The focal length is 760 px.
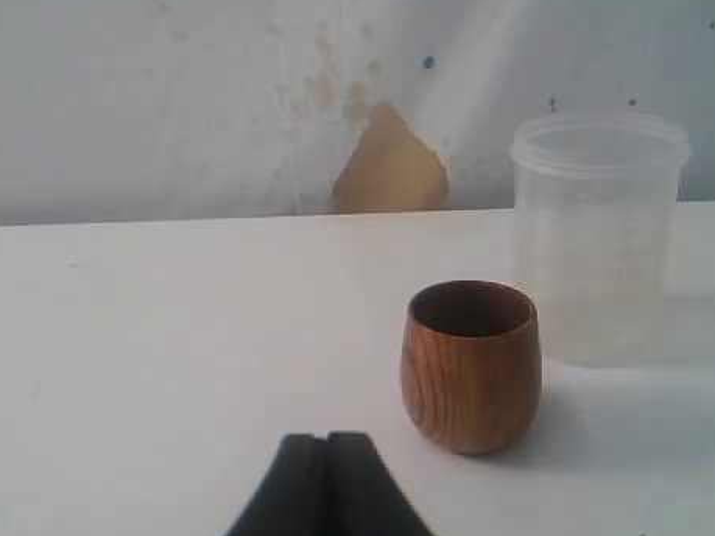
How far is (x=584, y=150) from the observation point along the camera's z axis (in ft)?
1.631

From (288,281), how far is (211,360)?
131mm

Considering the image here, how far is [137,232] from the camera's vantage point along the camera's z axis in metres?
0.740

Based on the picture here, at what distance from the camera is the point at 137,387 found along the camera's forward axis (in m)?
0.492

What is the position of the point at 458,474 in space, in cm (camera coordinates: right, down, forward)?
(5.3, 10.9, 40.9)

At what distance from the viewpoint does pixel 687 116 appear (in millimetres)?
774

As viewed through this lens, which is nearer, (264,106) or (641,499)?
(641,499)

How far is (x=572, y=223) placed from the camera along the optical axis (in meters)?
0.473

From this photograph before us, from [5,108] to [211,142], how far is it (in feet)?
0.673

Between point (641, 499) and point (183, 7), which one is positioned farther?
point (183, 7)

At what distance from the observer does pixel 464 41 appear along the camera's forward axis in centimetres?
73.9

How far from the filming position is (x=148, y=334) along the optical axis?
556 millimetres

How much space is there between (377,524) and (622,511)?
334 millimetres

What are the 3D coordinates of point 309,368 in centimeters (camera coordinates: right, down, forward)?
(-3.2, 6.7, 50.9)

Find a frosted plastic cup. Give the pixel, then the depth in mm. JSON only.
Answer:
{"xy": [595, 236], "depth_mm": 472}

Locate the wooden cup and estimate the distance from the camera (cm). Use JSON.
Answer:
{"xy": [471, 366], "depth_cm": 38.8}

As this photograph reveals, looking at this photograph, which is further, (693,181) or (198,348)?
(693,181)

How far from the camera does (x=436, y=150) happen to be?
78.5 centimetres

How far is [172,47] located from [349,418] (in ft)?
1.457
